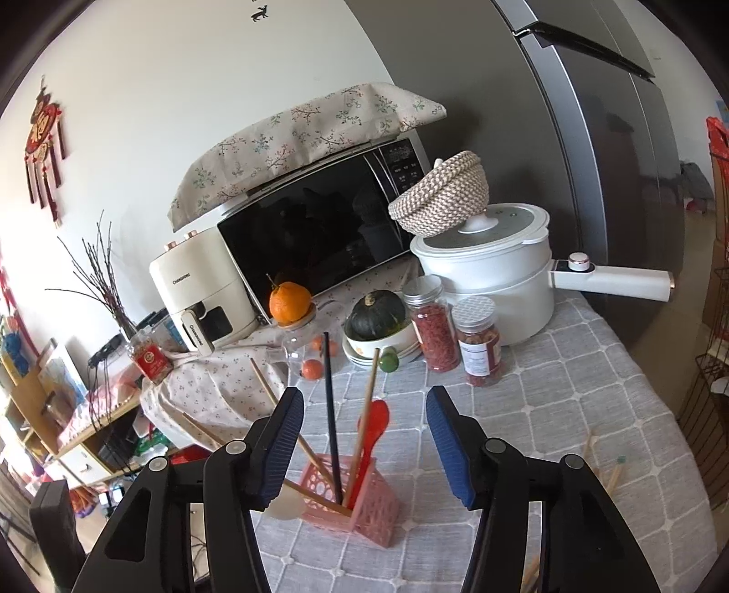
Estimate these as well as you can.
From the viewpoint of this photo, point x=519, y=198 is 52.4 centimeters away.
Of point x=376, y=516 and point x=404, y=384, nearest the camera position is point x=376, y=516.
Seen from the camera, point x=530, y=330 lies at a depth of 38.3 centimeters.
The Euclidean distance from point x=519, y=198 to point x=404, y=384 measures 48.1 centimeters.
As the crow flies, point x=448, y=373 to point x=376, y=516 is 25.7 centimeters.
